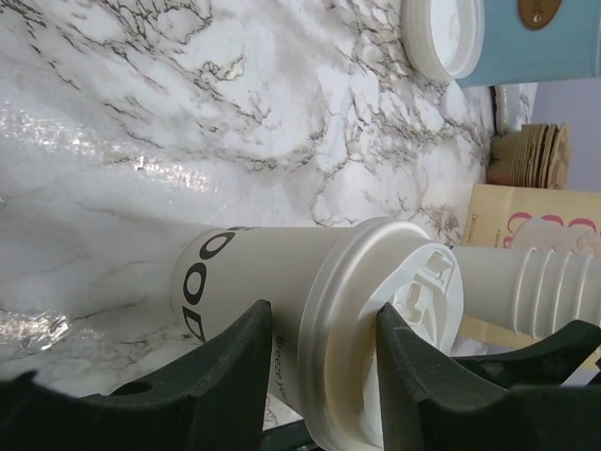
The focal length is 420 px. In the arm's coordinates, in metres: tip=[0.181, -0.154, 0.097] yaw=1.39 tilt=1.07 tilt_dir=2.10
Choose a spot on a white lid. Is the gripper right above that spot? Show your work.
White lid: at (442, 31)
Spot straight below the gripper: (211, 279)
Offset right in the image: about 0.266 m
Offset up in the image: about 0.155 m
Image right, in the arm's axes = (cos(yaw), sin(yaw)) = (cos(1.39), sin(1.39)) = (0.180, 0.984)
Image up, in the arm's axes = (-sin(yaw), cos(yaw)) = (-0.984, 0.180)
Move = offset right * image right + offset up * image up = 0.266 * (0.180, 0.984) + 0.155 * (-0.984, 0.180) = (-0.105, 0.290) m
New position = tip + move = (0.181, -0.154) + (-0.105, 0.290) = (0.076, 0.136) m
Length of the move = sqrt((-0.105)^2 + 0.290^2) = 0.308 m
Lined up (within 0.02 m)? 0.308 >= 0.02, so no
